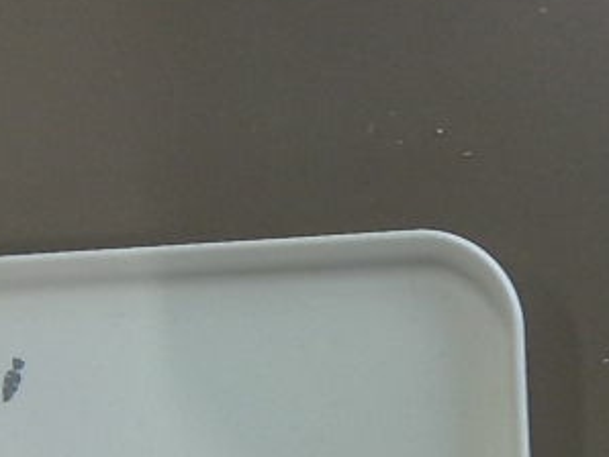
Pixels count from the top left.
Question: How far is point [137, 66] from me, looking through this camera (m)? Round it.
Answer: 0.38 metres from the camera.

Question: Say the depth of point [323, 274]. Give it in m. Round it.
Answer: It's about 0.33 metres away.

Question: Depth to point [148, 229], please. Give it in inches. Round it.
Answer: The camera is 14 inches from point [148, 229].

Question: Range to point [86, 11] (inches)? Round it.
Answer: Roughly 15 inches.

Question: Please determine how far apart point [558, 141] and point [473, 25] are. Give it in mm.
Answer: ~52 millimetres

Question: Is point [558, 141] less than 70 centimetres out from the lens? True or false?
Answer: True.

